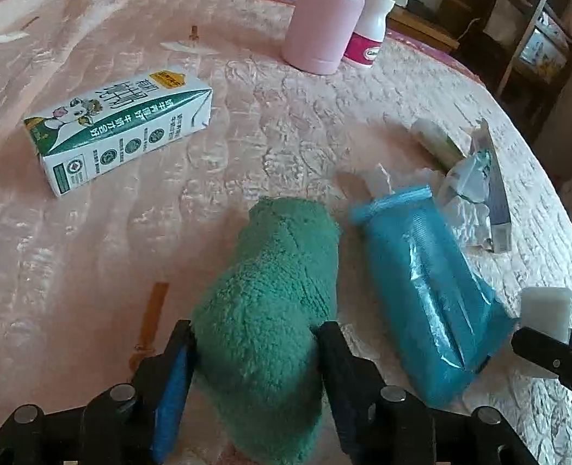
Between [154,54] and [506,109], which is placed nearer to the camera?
[154,54]

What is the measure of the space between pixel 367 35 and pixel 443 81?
0.227 metres

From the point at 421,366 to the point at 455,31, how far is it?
186.5cm

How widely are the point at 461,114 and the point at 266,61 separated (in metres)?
0.296

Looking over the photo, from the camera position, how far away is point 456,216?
0.212m

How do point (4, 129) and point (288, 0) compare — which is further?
point (288, 0)

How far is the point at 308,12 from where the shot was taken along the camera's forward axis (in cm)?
29.3

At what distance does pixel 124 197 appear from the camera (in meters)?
0.180

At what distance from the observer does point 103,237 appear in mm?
161

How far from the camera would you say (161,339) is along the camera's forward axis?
0.458 feet

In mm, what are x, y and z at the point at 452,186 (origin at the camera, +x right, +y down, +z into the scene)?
(122, -34, 222)

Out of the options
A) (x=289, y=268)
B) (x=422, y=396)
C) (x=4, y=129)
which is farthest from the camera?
(x=4, y=129)

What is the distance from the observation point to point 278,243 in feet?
0.440

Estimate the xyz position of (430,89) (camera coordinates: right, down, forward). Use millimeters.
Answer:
(223, -219, 448)

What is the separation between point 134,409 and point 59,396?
8.2 cm

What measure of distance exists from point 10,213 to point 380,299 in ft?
0.732

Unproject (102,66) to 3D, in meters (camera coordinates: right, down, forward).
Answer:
(-0.172, -0.163, 0.259)

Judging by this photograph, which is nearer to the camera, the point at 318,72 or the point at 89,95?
the point at 89,95

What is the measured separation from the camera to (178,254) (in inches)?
6.64

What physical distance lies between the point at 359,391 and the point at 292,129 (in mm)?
225

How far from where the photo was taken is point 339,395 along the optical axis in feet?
0.268

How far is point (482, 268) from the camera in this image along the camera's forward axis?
0.233 m

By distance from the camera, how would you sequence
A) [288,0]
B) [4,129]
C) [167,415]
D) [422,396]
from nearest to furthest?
1. [167,415]
2. [422,396]
3. [4,129]
4. [288,0]
